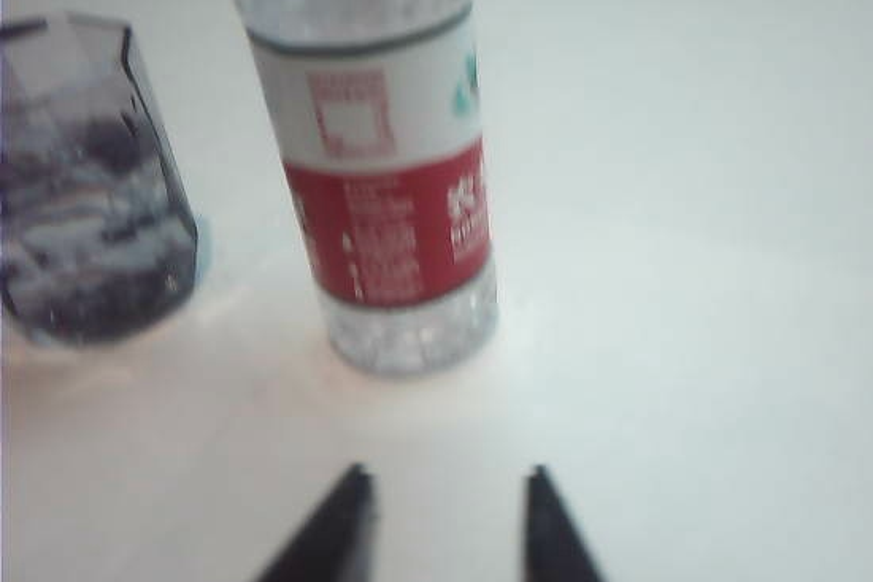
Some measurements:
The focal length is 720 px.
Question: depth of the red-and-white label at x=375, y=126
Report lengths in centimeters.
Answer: 18.7

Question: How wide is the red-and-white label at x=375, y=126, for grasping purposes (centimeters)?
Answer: 5.6

